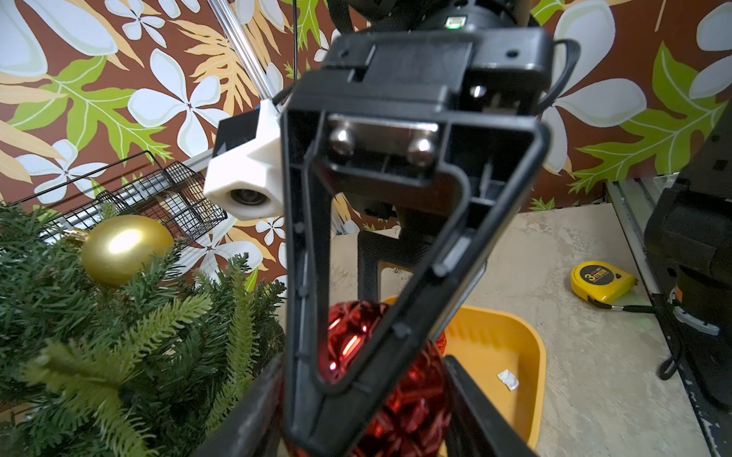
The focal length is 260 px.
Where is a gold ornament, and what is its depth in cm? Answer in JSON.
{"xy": [120, 245], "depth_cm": 19.3}
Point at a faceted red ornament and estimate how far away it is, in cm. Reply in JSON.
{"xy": [425, 405], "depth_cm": 7.7}
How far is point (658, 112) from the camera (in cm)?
42.2
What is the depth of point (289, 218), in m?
0.082
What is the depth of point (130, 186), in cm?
47.7
